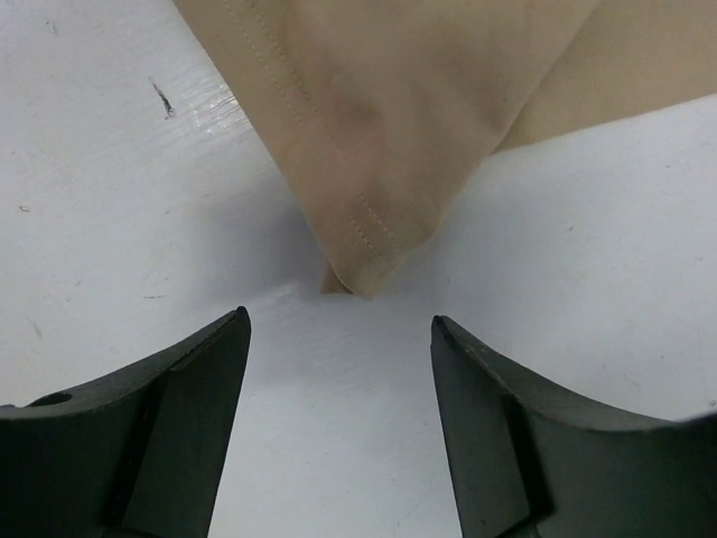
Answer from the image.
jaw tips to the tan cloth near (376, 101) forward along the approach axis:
0.062 metres
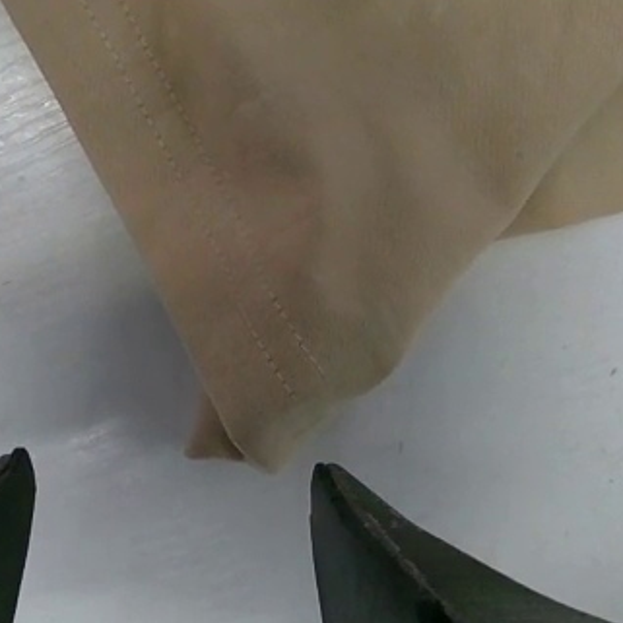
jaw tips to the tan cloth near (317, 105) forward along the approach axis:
0.067 metres
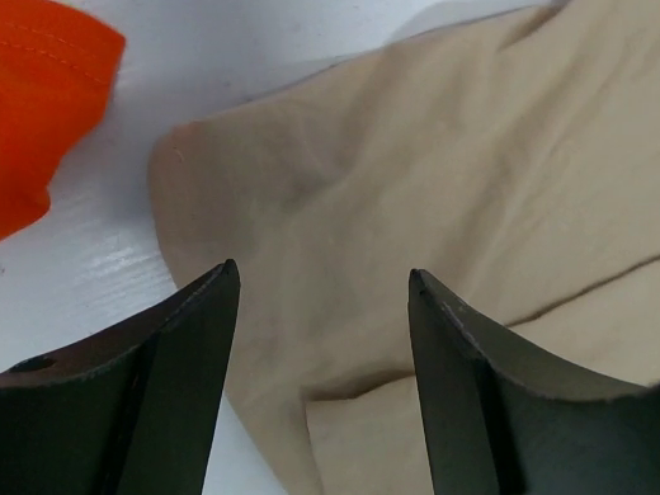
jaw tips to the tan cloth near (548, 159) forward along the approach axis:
0.101 metres
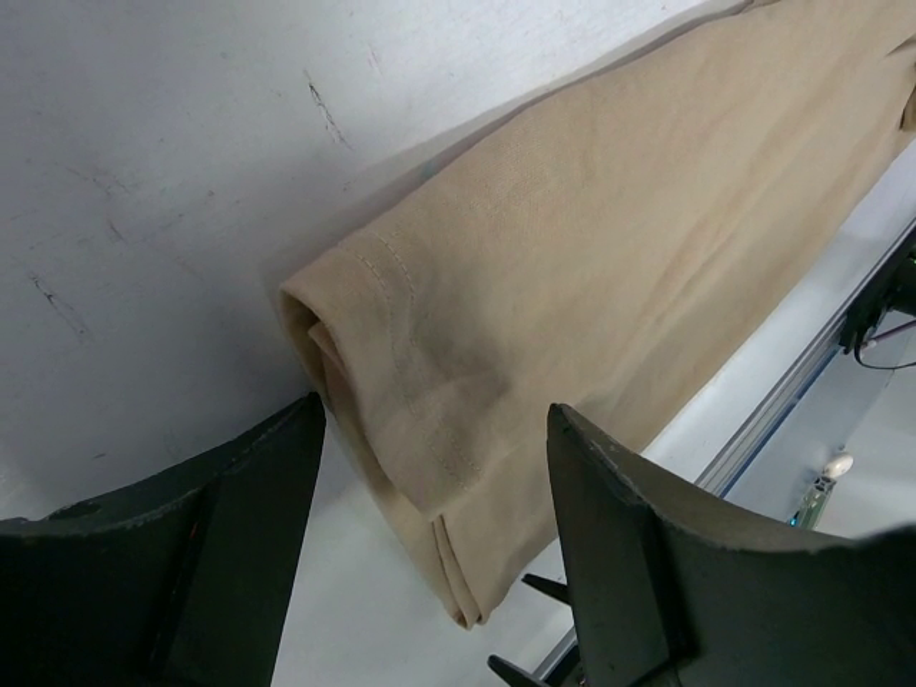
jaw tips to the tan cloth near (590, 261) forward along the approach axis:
0.059 metres
